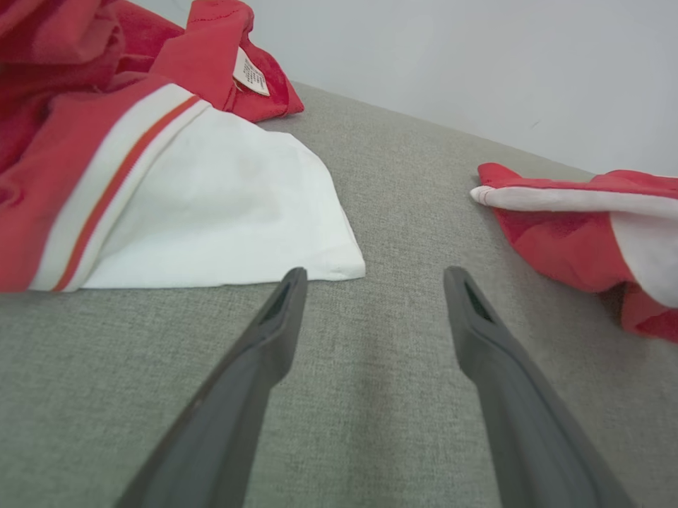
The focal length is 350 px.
- please estimate depth for the spot at pixel x=635, y=100
Answer in cm. Reply in plain English.
- 50.7 cm.
- From the camera, how far is the spot at pixel x=393, y=434 (cm)? Reply in plain English.
- 12.4 cm, roughly.
- How far off is the spot at pixel x=67, y=315 from whoever took this picture (cm)? Reply in plain English.
- 13.3 cm, roughly.
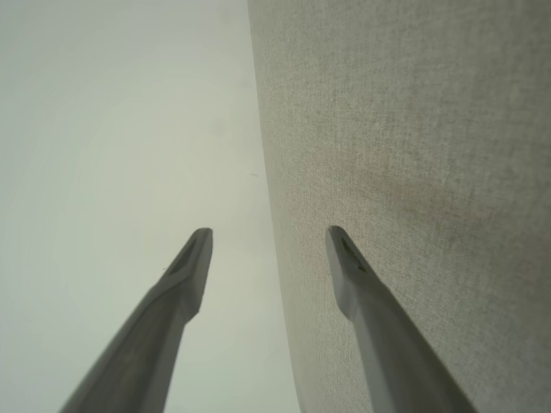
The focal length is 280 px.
- please estimate depth for the spot at pixel x=105, y=69
Answer in cm. Reply in plain English.
- 48.5 cm.
- From the camera, how far is the spot at pixel x=231, y=36 (cm)? Reply in plain English.
- 51.5 cm, roughly.
- How far off is the spot at pixel x=52, y=189 from whoever took this picture (cm)? Reply in plain English.
- 51.7 cm, roughly.
